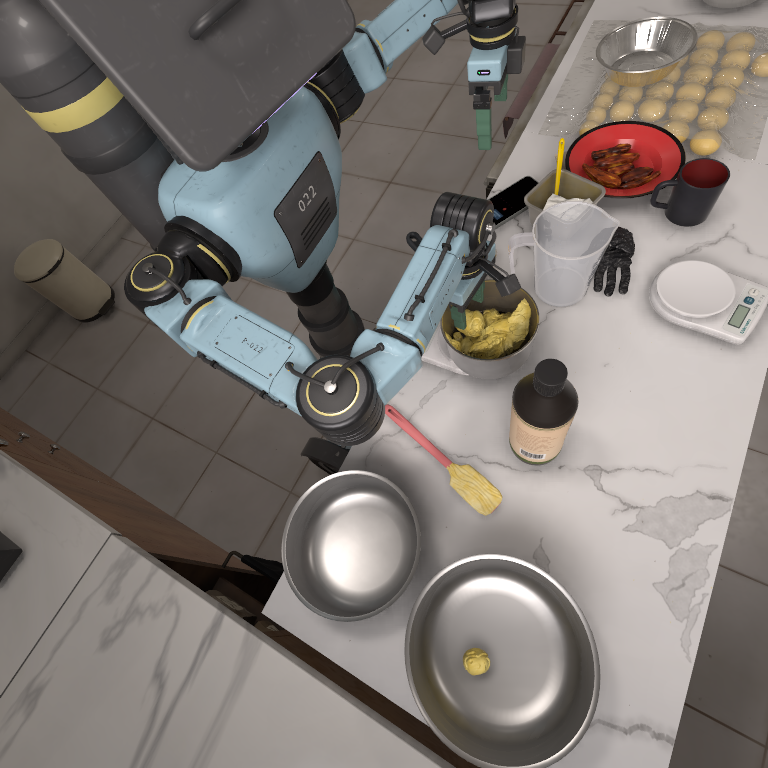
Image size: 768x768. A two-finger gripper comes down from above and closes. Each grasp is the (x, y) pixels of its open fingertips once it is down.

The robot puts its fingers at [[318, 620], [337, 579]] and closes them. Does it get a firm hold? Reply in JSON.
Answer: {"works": true}

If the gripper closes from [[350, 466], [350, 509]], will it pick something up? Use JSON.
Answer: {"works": true}

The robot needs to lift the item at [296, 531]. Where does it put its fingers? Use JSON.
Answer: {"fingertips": [[358, 511], [360, 464]]}

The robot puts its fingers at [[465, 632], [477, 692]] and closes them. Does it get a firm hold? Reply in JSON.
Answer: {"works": true}

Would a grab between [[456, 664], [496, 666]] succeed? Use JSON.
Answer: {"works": true}

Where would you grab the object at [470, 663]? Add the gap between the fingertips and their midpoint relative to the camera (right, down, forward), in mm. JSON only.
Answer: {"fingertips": [[456, 648], [495, 672]], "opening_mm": 61, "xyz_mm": [135, 406, 683]}

